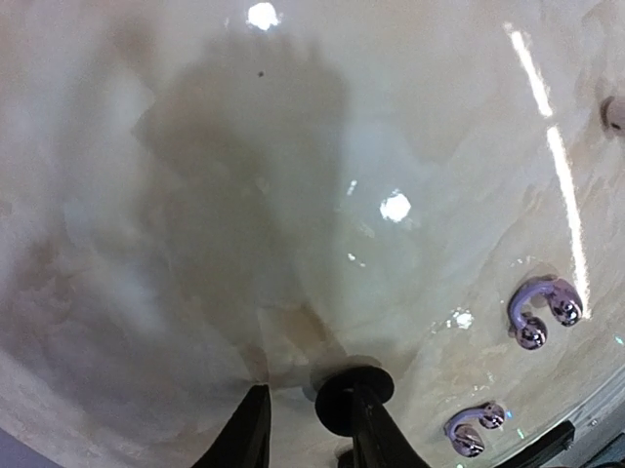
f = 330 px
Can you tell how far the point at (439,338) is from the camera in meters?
0.100 m

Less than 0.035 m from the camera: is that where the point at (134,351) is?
no

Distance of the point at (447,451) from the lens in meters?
0.149 m

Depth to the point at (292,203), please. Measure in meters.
0.073 m

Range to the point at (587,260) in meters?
0.099 m

